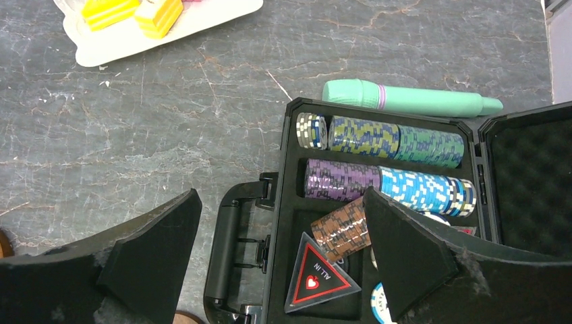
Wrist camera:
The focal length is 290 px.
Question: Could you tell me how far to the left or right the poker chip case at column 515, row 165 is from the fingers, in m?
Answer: right: 0.241

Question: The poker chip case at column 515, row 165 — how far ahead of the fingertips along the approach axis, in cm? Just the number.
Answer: 10.6

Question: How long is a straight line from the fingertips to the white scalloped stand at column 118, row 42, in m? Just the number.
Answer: 0.357

